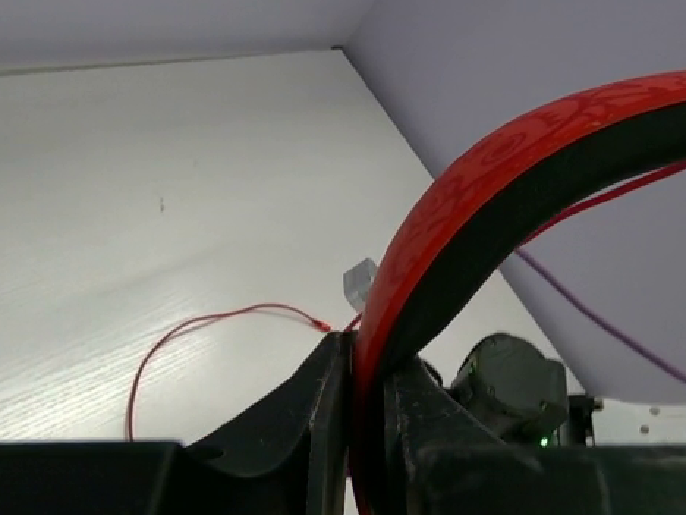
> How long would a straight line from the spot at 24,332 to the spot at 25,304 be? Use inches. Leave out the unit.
1.0
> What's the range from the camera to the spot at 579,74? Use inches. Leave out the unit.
29.6
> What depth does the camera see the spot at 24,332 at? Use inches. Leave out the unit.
19.9
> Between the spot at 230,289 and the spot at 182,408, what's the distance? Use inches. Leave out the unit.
5.6
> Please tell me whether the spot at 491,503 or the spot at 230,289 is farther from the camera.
spot at 230,289
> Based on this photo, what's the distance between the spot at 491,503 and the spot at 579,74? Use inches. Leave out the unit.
32.5
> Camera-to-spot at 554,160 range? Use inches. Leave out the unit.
3.8
